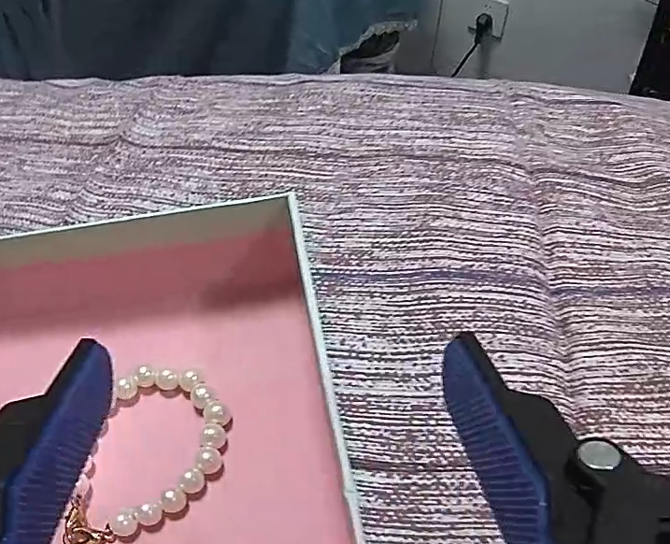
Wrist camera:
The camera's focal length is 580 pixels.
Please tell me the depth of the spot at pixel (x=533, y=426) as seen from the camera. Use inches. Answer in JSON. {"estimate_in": 3.5}
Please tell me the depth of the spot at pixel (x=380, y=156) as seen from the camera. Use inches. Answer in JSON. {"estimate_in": 11.8}
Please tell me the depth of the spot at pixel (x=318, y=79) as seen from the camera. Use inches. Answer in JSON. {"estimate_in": 14.4}
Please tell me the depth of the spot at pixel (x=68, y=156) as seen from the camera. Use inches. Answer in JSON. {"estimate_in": 12.3}
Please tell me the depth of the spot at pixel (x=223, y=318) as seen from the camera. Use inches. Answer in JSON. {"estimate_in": 9.2}
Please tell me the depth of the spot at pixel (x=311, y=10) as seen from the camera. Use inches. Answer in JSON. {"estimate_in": 30.0}
